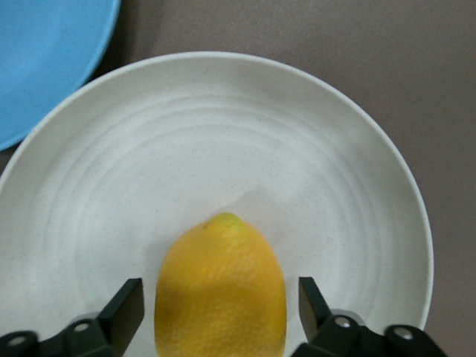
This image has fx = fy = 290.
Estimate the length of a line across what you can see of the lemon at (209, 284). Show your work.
Physical span ≈ 5.9 cm
Opposite edges: (157, 284), (284, 284)
Span in the image = 284 − 157 = 127 px
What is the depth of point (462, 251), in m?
0.176
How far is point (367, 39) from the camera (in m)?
0.158
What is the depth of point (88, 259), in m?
0.159
